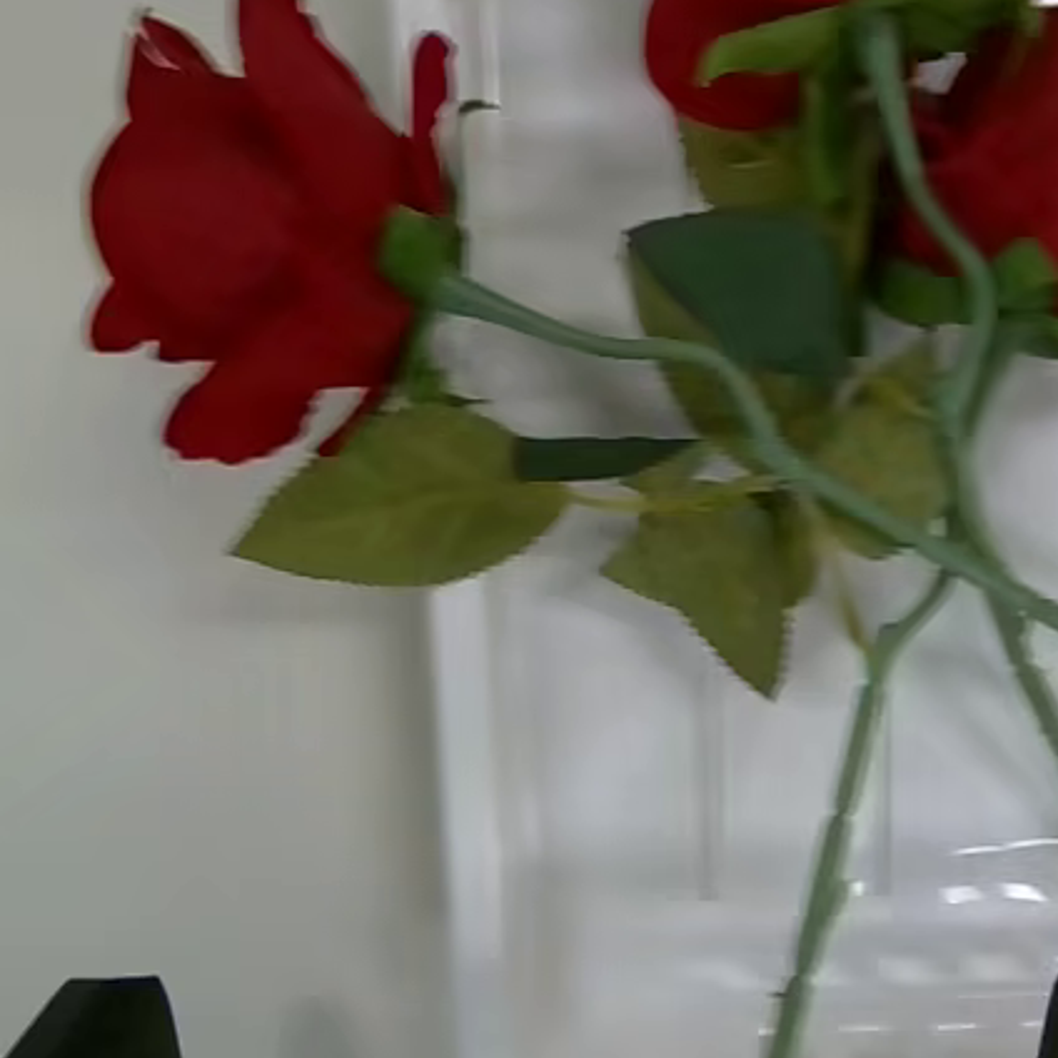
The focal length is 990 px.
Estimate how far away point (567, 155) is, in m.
0.254
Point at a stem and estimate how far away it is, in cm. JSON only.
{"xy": [824, 892], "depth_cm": 27.7}
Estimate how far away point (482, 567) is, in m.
0.233
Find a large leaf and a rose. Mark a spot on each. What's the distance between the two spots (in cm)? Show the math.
Large leaf: at (422, 497), depth ~ 22.5 cm
Rose: at (260, 230), depth ~ 16.7 cm
Offset across the image ~ 4.8 cm
Depth offset = 22.5 - 16.7 = 5.8 cm
Straight-line distance = sqrt(offset across the image**2 + depth offset**2) = sqrt(4.8**2 + 5.8**2) = 7.5 cm
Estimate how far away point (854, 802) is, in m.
0.273
